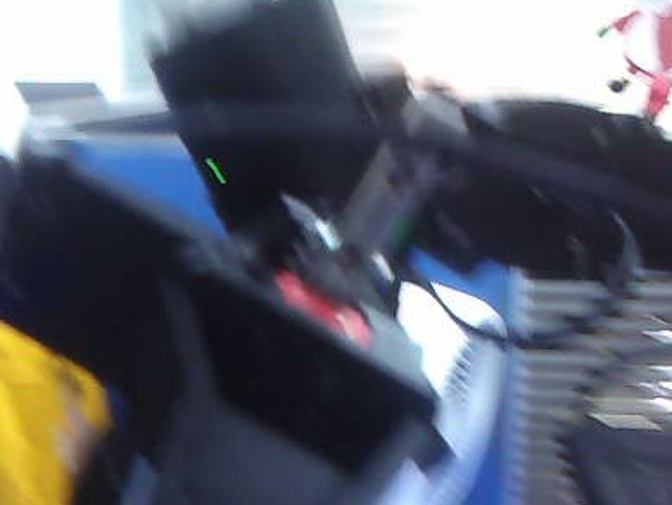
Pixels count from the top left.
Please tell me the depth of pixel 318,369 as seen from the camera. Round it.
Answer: 16 centimetres
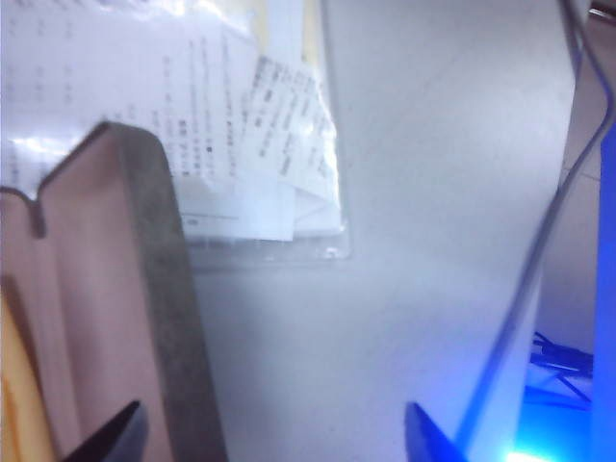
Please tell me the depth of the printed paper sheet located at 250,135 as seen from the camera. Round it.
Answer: 18 centimetres
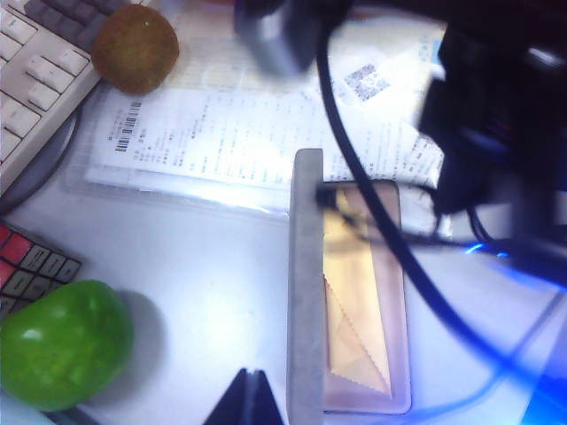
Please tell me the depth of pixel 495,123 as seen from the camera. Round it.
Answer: 13 centimetres
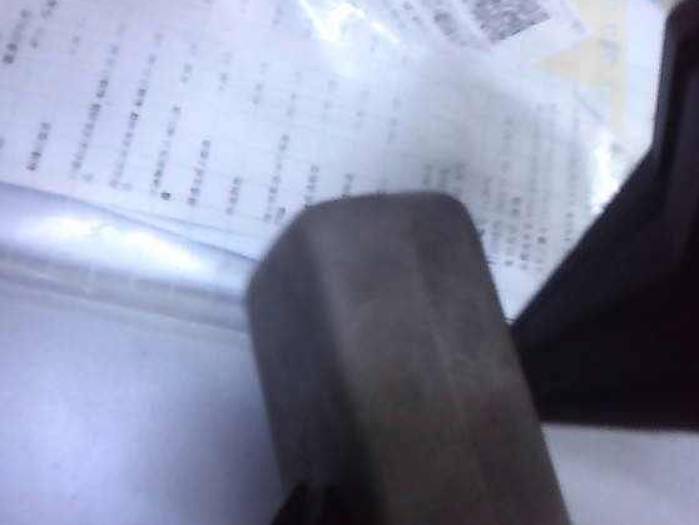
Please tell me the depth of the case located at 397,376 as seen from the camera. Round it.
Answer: 8 centimetres
